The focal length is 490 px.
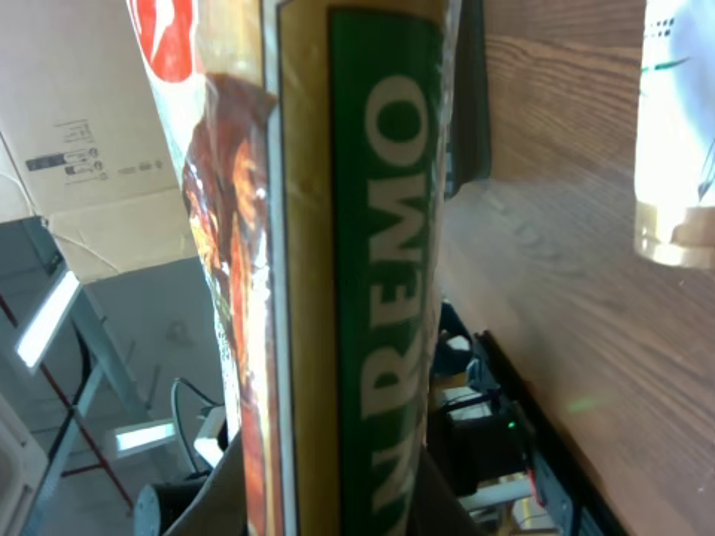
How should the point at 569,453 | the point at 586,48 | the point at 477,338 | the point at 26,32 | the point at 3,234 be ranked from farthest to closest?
the point at 3,234, the point at 26,32, the point at 477,338, the point at 569,453, the point at 586,48

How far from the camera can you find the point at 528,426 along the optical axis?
505 millimetres

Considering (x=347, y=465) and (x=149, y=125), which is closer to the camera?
(x=347, y=465)

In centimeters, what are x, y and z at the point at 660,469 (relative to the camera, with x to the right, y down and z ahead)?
(20.6, 13.8, 34.0)

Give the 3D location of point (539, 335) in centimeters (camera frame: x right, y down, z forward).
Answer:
(17.7, 6.6, 48.1)

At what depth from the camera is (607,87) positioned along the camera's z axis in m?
0.304

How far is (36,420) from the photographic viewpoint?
12.825 feet

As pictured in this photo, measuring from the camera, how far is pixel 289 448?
0.207 ft

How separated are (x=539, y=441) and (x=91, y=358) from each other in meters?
4.535

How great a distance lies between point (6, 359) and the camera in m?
3.740

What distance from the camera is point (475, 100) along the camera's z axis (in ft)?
1.540

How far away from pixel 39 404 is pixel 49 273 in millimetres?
1127

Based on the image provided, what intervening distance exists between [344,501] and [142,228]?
1041 millimetres

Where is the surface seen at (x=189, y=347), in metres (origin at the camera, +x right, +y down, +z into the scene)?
(-1.583, 0.751, 4.464)

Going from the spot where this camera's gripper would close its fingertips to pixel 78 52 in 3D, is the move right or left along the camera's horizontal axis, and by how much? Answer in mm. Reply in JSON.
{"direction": "left", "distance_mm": 499}

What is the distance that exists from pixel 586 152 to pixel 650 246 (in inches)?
5.49

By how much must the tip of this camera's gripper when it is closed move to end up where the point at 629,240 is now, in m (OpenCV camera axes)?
(0.179, -0.052, 0.222)

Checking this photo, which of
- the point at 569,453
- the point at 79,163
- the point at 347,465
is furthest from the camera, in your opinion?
the point at 79,163

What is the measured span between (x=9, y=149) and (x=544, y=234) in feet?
3.140

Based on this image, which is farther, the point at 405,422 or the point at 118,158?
the point at 118,158

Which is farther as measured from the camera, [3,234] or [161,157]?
[3,234]

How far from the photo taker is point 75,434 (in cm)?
395.6

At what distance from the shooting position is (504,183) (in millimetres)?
483

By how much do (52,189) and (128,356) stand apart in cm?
389.5

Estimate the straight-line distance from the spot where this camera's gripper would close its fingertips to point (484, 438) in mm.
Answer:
459

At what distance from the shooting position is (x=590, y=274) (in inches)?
14.60

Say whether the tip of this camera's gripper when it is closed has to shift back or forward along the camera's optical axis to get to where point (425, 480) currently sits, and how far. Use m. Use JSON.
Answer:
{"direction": "back", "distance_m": 0.024}
